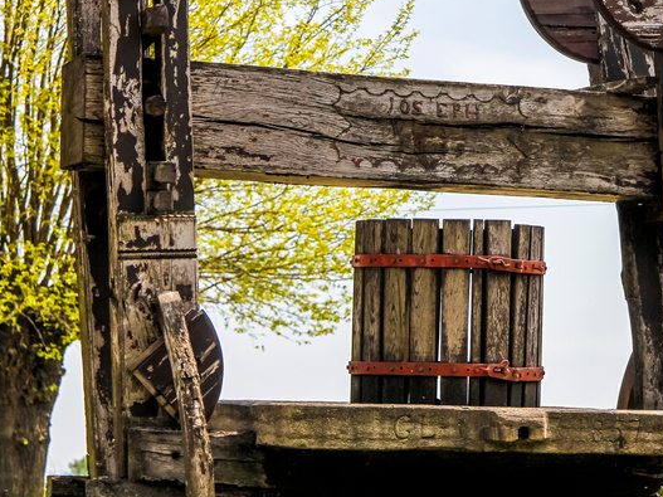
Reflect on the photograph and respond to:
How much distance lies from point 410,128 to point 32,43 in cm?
1165

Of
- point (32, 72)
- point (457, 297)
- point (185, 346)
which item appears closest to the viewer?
point (185, 346)

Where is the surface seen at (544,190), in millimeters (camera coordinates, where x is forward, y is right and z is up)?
(12063, 1262, 344)

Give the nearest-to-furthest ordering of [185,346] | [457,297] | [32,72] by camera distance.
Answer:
1. [185,346]
2. [457,297]
3. [32,72]

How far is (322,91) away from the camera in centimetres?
1120

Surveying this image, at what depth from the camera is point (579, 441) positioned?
914cm

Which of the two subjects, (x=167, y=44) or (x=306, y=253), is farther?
(x=306, y=253)

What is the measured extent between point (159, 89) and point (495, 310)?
7.48 ft

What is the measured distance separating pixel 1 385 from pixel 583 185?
41.4 ft

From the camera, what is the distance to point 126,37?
10020 mm

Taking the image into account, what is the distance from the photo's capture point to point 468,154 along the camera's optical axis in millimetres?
11728

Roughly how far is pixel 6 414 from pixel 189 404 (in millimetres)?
14763

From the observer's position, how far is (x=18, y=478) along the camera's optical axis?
23393 mm

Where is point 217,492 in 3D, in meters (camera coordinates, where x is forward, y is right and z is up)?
(9.78, -0.55, -1.17)

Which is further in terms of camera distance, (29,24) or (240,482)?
(29,24)

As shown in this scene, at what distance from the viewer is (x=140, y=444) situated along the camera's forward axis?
970 cm

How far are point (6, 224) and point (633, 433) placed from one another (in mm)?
13906

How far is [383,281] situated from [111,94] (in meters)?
2.05

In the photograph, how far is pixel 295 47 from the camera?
22052 mm

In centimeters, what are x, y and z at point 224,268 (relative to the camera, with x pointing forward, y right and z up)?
(2265, -119, -22)

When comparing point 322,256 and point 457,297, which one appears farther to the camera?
point 322,256

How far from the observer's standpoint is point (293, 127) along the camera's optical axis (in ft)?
36.3

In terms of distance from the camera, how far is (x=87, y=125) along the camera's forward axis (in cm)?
1019
